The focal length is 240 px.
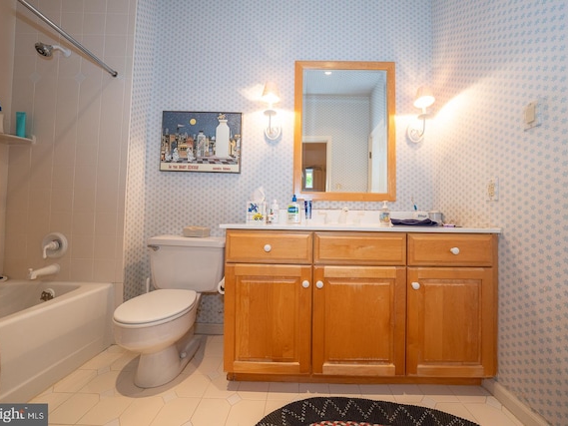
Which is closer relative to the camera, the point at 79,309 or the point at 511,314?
the point at 511,314

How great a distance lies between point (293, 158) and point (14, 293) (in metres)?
2.14

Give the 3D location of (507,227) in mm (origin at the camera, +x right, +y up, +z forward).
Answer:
(1136, -76, 1131)

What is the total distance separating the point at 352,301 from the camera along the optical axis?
4.05 feet

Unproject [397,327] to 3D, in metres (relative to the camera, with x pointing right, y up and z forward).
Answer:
(0.60, -0.60, 1.21)

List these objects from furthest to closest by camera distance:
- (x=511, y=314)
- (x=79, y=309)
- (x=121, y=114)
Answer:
(x=121, y=114) → (x=79, y=309) → (x=511, y=314)

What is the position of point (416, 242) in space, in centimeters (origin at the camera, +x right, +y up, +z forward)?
(71, -16, 122)

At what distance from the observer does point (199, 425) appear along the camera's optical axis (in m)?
1.08

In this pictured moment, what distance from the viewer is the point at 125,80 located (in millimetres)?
1808

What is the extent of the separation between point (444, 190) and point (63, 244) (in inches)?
108

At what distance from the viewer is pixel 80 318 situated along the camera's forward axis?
5.01ft

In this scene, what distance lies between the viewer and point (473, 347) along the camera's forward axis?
1.18 m

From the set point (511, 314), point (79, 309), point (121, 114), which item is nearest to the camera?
point (511, 314)

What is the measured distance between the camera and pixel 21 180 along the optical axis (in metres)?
1.84

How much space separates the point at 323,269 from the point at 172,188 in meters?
1.35

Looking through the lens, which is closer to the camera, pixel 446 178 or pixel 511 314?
pixel 511 314

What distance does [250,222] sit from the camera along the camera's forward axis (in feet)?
5.21

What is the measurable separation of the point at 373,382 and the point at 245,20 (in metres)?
2.65

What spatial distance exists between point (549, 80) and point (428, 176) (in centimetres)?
86

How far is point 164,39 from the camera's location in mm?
1939

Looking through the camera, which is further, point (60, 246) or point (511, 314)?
point (60, 246)

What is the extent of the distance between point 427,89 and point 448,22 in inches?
18.9

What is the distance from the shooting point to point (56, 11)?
187 cm
